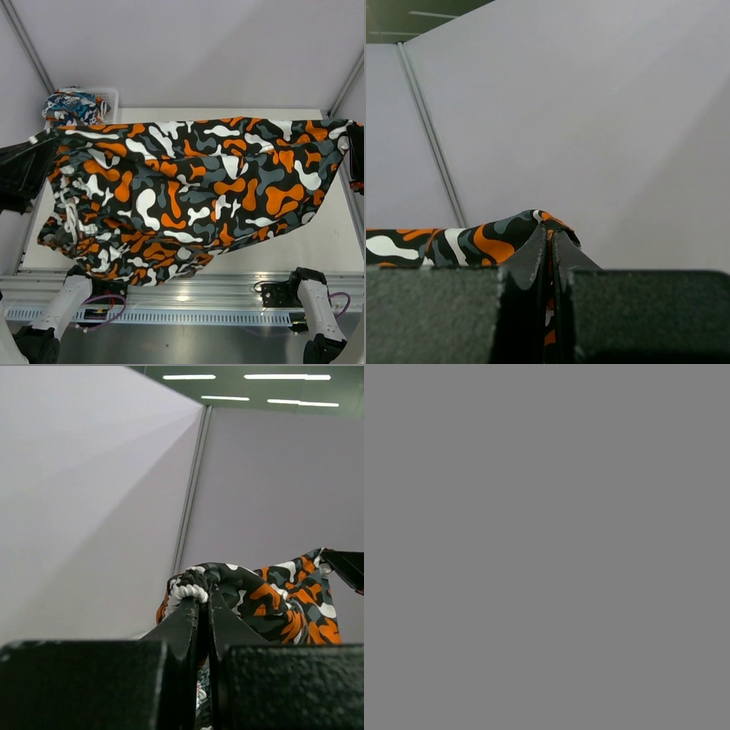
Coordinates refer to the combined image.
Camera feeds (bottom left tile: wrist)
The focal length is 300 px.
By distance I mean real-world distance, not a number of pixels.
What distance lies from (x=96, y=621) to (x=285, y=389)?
2778 millimetres

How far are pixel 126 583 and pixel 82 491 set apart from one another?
15.24 inches

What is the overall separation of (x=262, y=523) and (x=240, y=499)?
4.91 inches

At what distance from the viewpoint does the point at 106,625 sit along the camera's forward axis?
3.646ft

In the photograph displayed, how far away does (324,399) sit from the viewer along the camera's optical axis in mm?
3008

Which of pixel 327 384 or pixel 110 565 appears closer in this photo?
pixel 110 565

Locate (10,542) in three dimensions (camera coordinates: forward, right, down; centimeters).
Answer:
(77.3, -42.8, -1.4)

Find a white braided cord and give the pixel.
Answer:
(187, 591)

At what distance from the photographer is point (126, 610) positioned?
1165mm

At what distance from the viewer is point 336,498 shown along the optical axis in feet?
2.784

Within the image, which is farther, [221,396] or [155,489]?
[221,396]

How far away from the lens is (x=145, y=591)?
3.957 feet

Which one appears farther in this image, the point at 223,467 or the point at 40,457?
the point at 223,467

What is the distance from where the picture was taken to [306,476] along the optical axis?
89.9 centimetres

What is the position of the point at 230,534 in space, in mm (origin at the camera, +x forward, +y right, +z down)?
(1090, 175, -49)

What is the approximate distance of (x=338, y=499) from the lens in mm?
844

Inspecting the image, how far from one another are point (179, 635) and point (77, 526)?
0.868m

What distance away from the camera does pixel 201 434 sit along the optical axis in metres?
1.117
